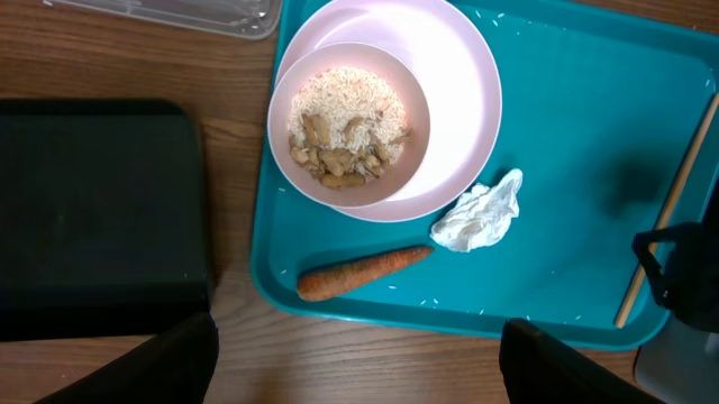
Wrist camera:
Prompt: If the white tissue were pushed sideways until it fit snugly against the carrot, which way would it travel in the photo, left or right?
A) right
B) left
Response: B

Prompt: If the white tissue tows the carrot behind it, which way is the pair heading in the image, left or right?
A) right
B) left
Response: A

